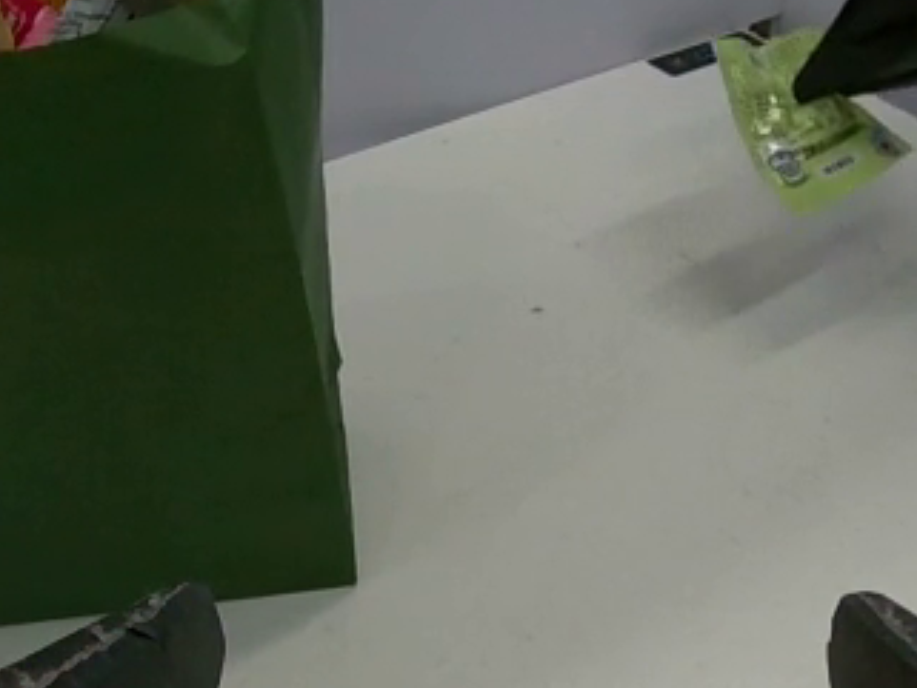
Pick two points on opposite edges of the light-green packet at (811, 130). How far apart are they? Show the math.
Real size ≈ 10.6 cm
Edges: (740, 38), (856, 187)
Size in pixels = √((856 − 740)² + (187 − 38)²) = 189 px
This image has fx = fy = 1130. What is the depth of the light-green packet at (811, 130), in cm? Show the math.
Distance from the camera = focal length × real size / size in pixels = 1130 × 10.6 / 189 = 63.4 cm
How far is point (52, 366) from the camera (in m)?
0.384
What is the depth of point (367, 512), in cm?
54.9
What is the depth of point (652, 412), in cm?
60.8
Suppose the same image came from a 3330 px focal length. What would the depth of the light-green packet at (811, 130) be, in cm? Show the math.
Distance from the camera = focal length × real size / size in pixels = 3330 × 10.6 / 189 = 186.8 cm
